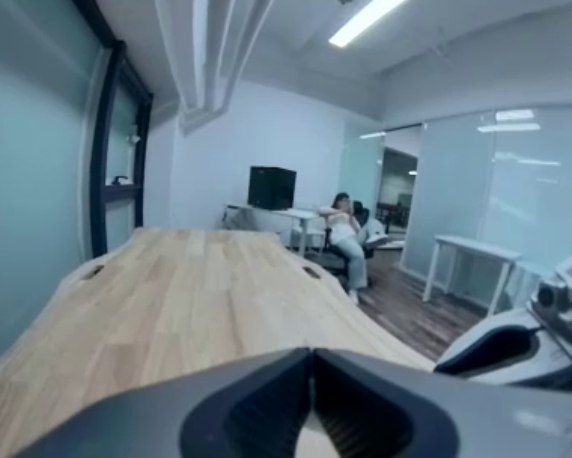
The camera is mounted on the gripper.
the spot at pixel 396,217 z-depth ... 420.2 cm
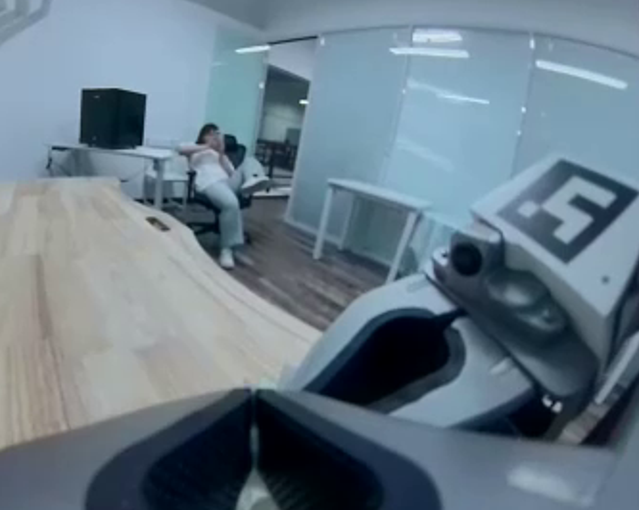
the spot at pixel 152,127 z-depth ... 280.5 cm
